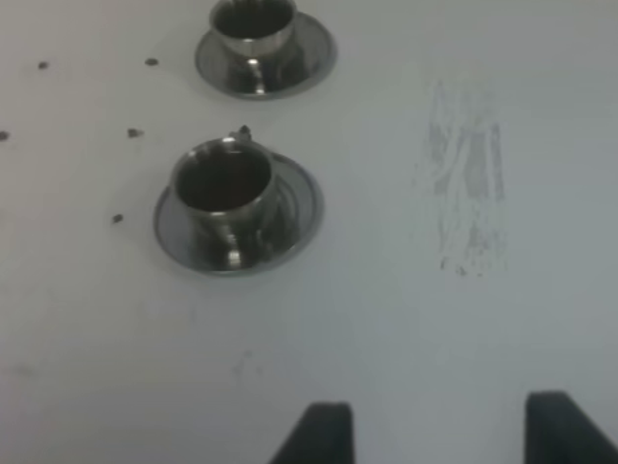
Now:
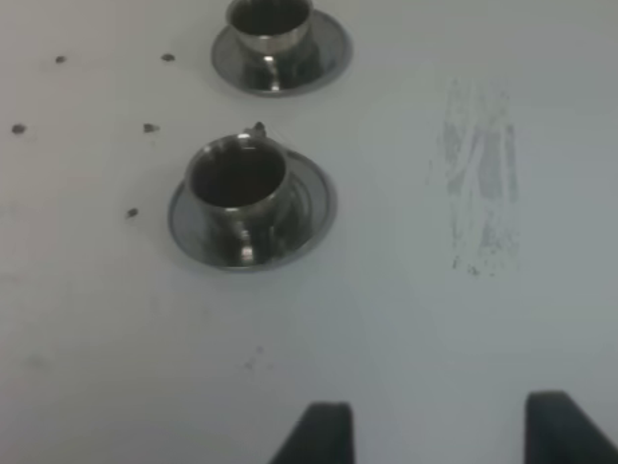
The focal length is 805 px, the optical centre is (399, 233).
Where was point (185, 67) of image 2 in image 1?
[169, 72]
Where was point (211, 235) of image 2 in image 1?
[197, 240]
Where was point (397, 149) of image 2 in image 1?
[383, 151]
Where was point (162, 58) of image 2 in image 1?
[146, 63]
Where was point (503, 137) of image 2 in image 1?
[488, 137]
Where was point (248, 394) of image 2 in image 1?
[237, 399]
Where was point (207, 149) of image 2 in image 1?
[191, 153]
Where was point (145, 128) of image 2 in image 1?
[129, 133]
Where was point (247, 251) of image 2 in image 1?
[234, 255]
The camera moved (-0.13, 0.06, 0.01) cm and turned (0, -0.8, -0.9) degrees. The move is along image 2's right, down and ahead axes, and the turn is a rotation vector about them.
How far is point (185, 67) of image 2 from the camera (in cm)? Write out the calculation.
In image 1: (169, 72)
Lens distortion: small
Without the rotation = (169, 72) rotated by (0, 0.8, 0.9) degrees = (184, 69)
Parallax in y = 69 - 67 = 2 px, too small to triangulate
Depth by eye ~ 56.5 cm
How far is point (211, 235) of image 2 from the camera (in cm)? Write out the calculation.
In image 1: (197, 240)
Lens distortion: small
Without the rotation = (197, 240) rotated by (0, 0.8, 0.9) degrees = (209, 237)
Parallax in x = 209 - 211 = -2 px, too small to triangulate
Depth by eye ~ 45.1 cm
